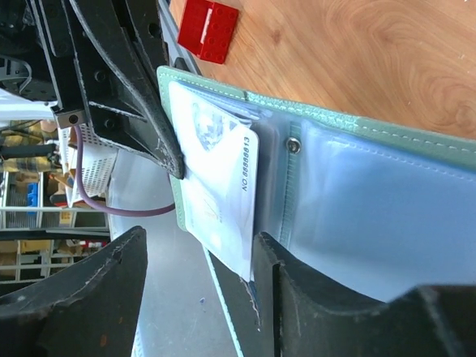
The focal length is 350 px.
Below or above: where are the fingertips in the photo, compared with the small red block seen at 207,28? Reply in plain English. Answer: In the photo, the fingertips are below the small red block seen at 207,28.
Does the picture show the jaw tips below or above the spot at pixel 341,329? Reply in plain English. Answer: In the picture, the jaw tips are above the spot at pixel 341,329.
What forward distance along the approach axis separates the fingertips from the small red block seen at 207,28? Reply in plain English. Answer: The remaining forward travel before the fingers are even with the small red block seen at 207,28 is 12.6 in.
